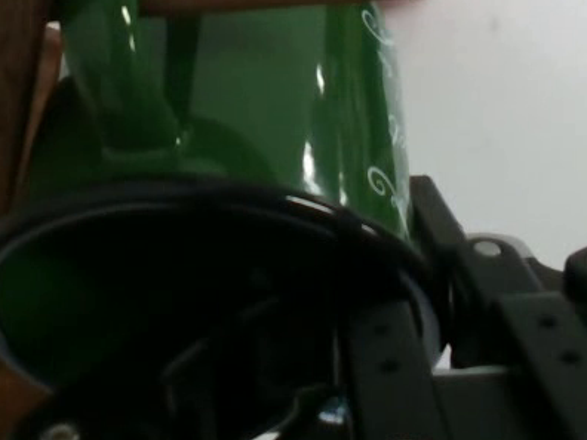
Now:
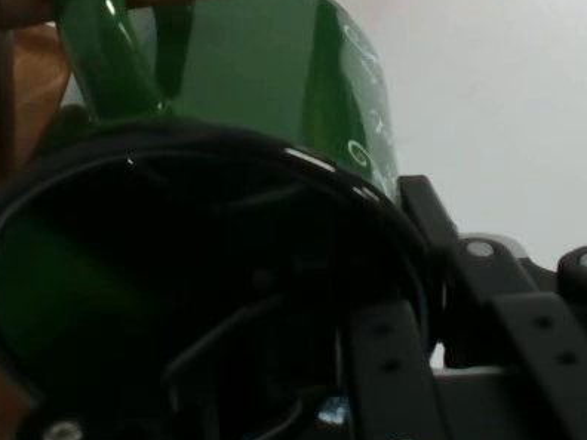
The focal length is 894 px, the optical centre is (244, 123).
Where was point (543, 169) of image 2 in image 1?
[554, 232]
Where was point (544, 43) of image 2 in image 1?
[561, 104]
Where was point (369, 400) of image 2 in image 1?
on the gripper
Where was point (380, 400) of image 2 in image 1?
on the gripper
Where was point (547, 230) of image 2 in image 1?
hidden
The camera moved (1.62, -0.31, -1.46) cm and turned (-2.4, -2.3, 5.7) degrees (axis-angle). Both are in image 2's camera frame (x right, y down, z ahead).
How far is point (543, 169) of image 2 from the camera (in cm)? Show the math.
Same point in image 1: (554, 232)
Lens distortion: small
Corrected for the turn = (554, 232) rotated by (2.4, 2.3, -5.7) degrees = (601, 162)
Shift in x = 601 - 543 = 58 px
Pixels from centre = 601 - 244 = 357 px
Depth = (focal length * move right - pixels from centre * move ahead) / shift = (894 * 1.62 - 357 * (-1.46)) / 58 = (1448.28 - (-521.22)) / 58 = 1969.5 / 58 = 34.0 cm
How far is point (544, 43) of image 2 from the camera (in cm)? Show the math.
Same point in image 1: (561, 104)
Lens distortion: small
Corrected for the turn = (561, 104) rotated by (2.4, 2.3, -5.7) degrees = (597, 32)
Shift in x = 597 - 544 = 53 px
Pixels from centre = 597 - 244 = 353 px
Depth = (focal length * move right - pixels from centre * move ahead) / shift = (894 * 1.62 - 353 * (-1.46)) / 53 = (1448.28 - (-515.38)) / 53 = 1963.66 / 53 = 37.1 cm
